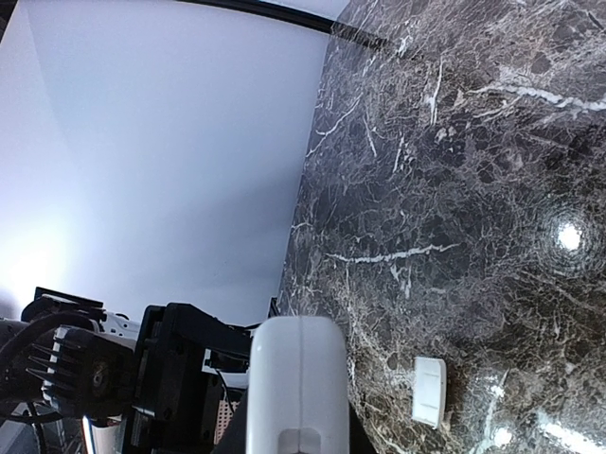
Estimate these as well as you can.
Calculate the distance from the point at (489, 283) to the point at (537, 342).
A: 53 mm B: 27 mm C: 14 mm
A
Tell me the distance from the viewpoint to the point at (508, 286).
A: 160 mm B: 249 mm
A
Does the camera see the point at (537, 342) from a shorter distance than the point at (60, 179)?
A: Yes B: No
A
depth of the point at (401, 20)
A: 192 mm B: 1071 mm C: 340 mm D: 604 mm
C
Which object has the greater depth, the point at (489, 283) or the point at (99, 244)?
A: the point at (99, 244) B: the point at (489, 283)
A
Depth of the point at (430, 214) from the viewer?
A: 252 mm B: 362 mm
A
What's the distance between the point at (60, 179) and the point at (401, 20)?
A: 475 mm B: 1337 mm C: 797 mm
C
